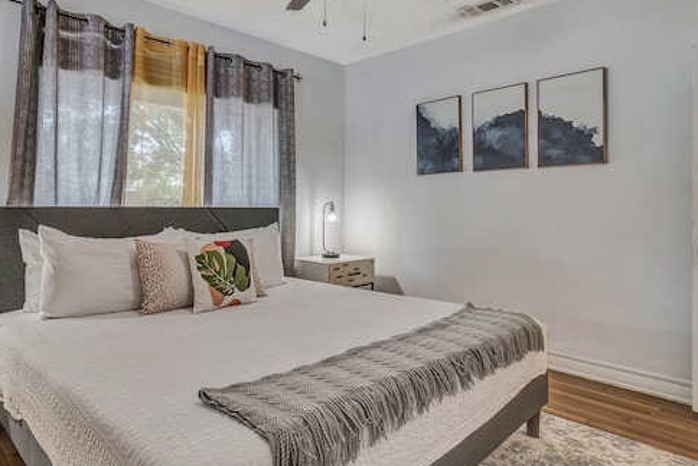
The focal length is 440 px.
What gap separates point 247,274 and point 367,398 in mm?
1416

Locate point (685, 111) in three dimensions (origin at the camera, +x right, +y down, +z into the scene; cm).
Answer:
(202, -74, 283)

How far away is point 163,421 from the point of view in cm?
112

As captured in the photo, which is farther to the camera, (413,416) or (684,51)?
(684,51)

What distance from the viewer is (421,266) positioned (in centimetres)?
413

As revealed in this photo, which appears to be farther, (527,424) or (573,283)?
(573,283)

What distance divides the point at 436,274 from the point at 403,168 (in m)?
1.04

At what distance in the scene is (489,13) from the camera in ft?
11.3

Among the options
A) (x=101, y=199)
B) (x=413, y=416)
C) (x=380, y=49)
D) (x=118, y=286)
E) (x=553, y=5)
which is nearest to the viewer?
(x=413, y=416)

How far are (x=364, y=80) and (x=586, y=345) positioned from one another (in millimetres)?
3055

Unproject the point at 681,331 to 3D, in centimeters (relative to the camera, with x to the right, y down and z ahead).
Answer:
(201, 59, 291)

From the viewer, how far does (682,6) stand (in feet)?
9.25

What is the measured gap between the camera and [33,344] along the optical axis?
1.71 meters

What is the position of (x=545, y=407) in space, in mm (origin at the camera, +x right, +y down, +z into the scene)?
(1168, 1043, 2812)

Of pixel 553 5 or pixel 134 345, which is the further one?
pixel 553 5

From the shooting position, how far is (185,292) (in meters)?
2.37

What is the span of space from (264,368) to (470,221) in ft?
8.78

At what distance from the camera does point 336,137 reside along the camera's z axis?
4603 millimetres

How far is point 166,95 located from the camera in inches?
123

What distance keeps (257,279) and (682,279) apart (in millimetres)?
2598

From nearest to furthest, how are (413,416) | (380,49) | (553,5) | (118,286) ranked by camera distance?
(413,416) → (118,286) → (553,5) → (380,49)

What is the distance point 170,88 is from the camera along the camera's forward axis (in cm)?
313

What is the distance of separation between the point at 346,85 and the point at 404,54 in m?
0.76
